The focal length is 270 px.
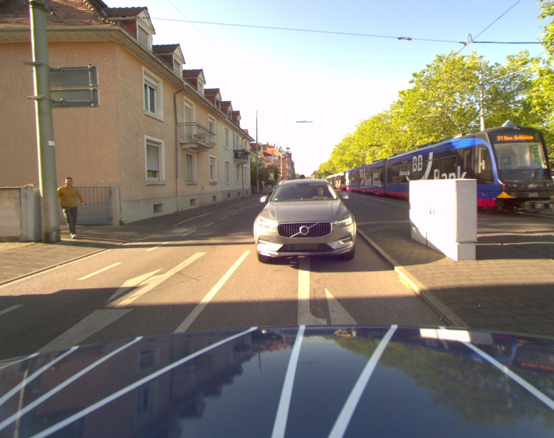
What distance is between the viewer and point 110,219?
36.4 ft

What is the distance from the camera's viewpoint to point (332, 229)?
4671 mm

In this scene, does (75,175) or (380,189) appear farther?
(380,189)

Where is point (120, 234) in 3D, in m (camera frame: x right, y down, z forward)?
(-5.38, 0.49, 10.21)

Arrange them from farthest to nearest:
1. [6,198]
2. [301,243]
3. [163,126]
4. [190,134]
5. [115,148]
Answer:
[190,134] > [163,126] > [115,148] > [6,198] > [301,243]

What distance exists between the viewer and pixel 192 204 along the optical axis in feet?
60.3

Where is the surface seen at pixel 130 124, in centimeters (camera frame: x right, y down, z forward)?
(-609, -403, 1173)

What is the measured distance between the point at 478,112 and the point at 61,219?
3412 cm

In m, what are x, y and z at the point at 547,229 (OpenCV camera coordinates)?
(7.92, 0.32, 7.26)

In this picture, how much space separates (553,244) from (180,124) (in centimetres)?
1681

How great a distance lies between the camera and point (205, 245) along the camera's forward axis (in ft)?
26.6

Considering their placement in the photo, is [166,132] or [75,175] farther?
[166,132]

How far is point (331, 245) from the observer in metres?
4.61

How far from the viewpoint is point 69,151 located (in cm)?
1120

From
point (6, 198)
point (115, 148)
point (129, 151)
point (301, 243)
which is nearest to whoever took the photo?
point (301, 243)

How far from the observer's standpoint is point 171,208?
15.3 metres

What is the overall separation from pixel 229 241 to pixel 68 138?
26.5 feet

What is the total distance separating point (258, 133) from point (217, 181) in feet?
63.2

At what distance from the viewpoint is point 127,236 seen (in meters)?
10.0

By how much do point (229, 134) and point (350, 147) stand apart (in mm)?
51904

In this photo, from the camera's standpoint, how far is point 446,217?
14.9 ft

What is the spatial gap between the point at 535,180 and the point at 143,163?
15253mm

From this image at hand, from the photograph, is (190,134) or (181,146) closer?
(181,146)
